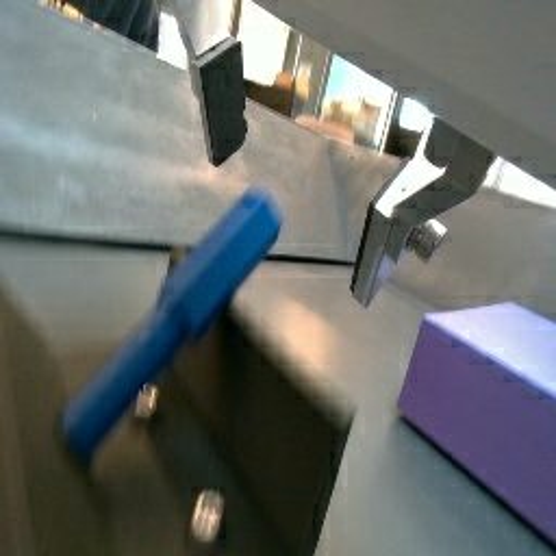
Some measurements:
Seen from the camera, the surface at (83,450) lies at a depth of 10.9 centimetres.
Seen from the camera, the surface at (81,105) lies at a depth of 32.8 centimetres.
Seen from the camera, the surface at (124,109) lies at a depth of 36.0 centimetres.
